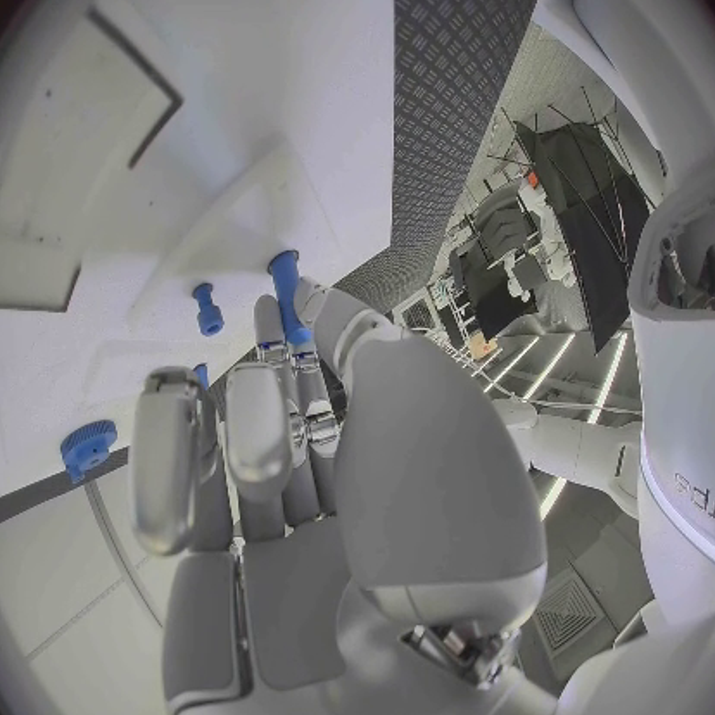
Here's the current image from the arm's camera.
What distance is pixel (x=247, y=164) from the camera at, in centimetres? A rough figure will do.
7 cm
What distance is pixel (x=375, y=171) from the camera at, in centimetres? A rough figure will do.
12 cm
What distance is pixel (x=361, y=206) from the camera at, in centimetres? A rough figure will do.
14 cm
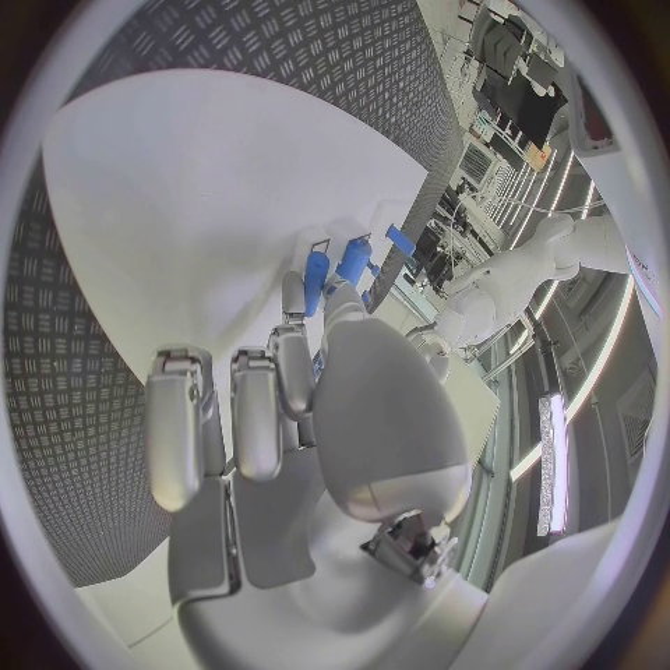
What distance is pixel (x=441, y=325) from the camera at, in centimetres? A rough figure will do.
33 cm
